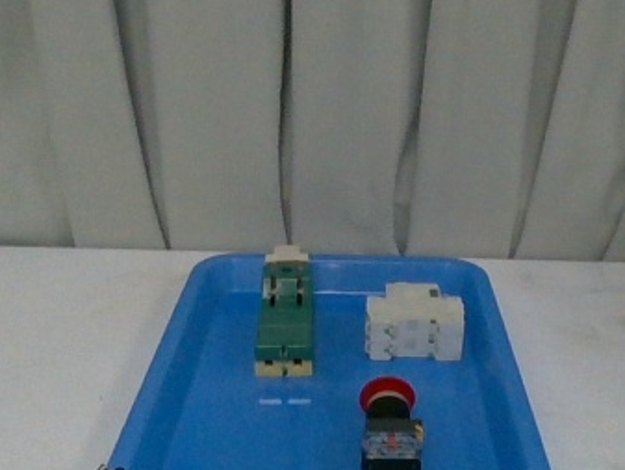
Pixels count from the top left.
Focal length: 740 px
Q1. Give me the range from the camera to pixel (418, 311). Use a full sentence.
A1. Pixel (418, 311) lies at roughly 57.7 cm from the camera.

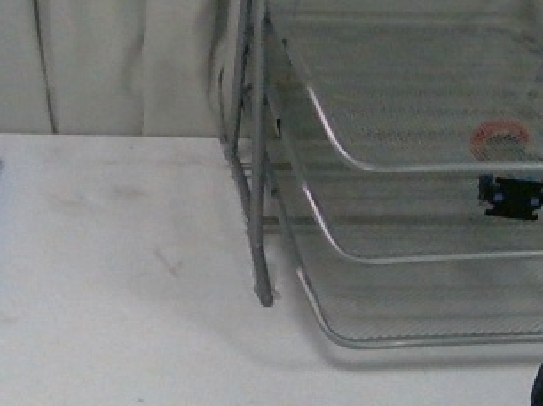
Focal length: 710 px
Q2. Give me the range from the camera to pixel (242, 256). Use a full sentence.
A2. Pixel (242, 256) lies at roughly 57.5 cm from the camera.

